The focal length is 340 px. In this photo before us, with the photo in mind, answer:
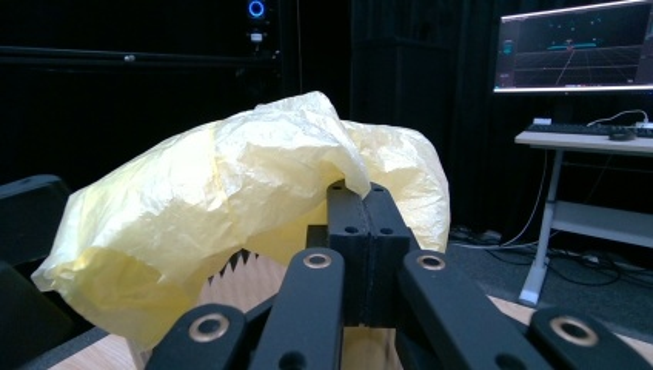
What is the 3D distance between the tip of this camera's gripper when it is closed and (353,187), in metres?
0.010

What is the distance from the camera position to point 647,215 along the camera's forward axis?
1.465m

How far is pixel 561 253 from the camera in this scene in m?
1.805

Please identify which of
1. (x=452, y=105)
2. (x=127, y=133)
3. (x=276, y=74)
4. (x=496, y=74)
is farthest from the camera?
(x=452, y=105)

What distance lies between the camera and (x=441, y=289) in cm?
6.4

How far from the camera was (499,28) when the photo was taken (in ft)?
5.083

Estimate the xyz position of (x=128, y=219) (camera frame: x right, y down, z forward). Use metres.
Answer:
(-0.059, 0.010, 0.099)

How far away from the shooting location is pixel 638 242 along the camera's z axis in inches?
57.60

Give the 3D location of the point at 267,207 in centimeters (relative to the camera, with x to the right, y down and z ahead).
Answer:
(-2.0, 0.8, 11.6)

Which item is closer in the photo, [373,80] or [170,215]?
[170,215]

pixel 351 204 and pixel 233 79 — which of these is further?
pixel 233 79

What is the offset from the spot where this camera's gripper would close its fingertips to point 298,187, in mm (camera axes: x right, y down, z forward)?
(-19, -6, 7)

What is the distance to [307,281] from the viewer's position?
6.5 cm

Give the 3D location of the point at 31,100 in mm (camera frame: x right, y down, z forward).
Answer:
(-759, -217, 857)

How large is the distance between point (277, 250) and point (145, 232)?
0.154 ft

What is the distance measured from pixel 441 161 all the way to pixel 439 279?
2059 mm

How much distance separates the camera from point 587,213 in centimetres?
156.5

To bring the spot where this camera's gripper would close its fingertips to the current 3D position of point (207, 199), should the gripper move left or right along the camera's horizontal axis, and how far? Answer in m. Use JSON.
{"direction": "left", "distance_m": 0.047}

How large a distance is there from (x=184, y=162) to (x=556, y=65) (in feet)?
5.866

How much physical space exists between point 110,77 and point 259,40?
0.590m

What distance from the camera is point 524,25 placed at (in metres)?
1.490

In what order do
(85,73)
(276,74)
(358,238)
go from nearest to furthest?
1. (358,238)
2. (85,73)
3. (276,74)

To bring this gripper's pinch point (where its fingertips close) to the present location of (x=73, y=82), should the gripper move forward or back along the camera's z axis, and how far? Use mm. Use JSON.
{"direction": "forward", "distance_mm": 804}

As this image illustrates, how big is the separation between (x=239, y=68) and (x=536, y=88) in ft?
4.335

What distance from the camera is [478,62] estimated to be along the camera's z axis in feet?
6.097

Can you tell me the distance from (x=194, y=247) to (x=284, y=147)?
4.4cm

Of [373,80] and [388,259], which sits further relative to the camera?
[373,80]
